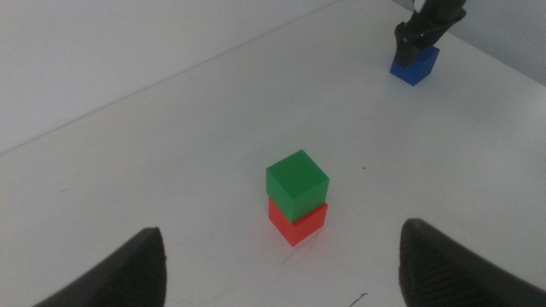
Along the approach direction, how far is the small matte green cube @ (296, 179) past the fingertips (inches)? No need to be exact.
about 11in
Tell me the along-axis distance from the gripper's tips to the small matte bright-red cube @ (296, 230). (Unit: inches) No need to be exact.
about 11in
Give the lateral move that would center the gripper on the small matte bright-red cube @ (296, 230). (Unit: inches) No need to be exact.
1in right
need to line the fingers up with the small matte green cube @ (296, 179), which way, left or right?
right
